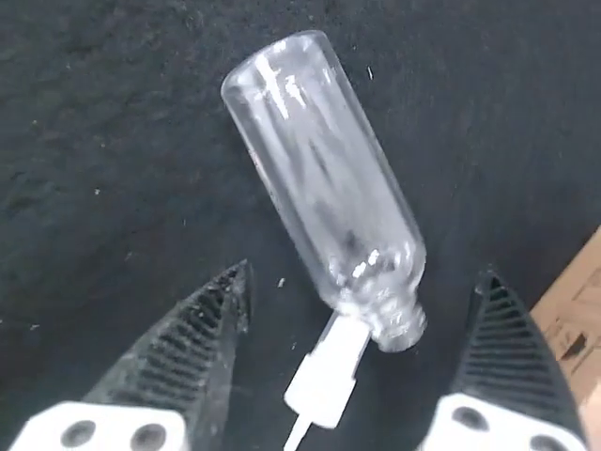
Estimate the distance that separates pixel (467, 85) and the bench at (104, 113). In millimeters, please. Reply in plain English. Around 148 mm, point to point.
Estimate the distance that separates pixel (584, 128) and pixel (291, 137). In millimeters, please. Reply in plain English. Around 137 mm, point to point.
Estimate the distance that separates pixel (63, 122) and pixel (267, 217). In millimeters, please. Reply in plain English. Around 86 mm, point to point.
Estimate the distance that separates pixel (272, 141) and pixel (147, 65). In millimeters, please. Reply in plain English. Around 64 mm, point to point.
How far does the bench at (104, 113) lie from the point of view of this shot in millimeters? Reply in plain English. Its depth is about 166 mm.
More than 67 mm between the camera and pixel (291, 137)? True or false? true
